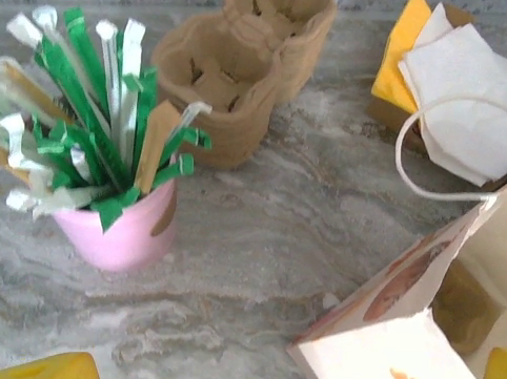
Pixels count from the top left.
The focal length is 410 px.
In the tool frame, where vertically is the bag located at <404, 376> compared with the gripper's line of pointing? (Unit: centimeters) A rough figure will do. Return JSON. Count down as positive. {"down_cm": 10}
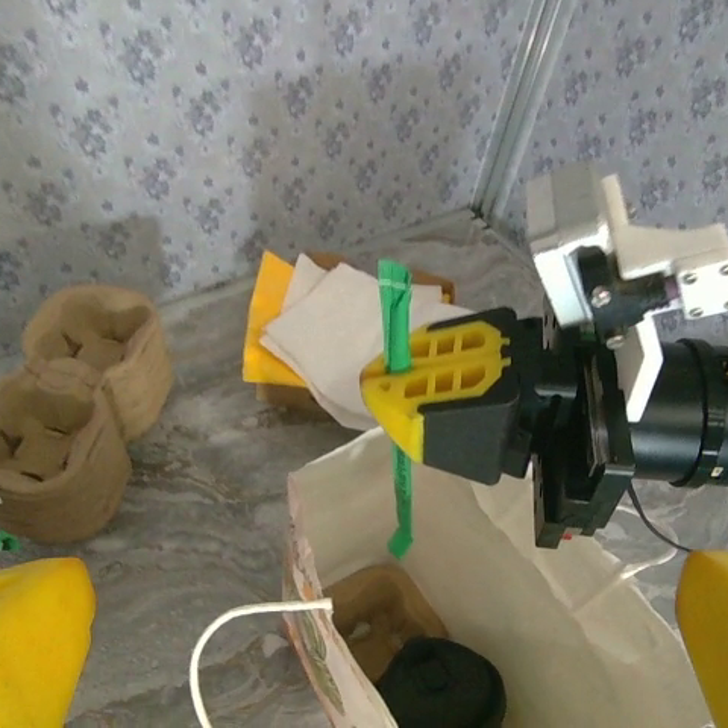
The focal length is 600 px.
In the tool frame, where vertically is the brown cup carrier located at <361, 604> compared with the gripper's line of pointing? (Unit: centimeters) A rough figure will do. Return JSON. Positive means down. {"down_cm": 33}
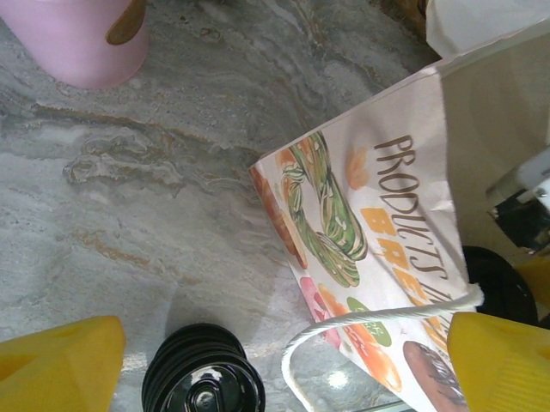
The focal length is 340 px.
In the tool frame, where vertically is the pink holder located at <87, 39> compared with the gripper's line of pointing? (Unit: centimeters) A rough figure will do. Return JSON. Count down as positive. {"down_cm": -8}
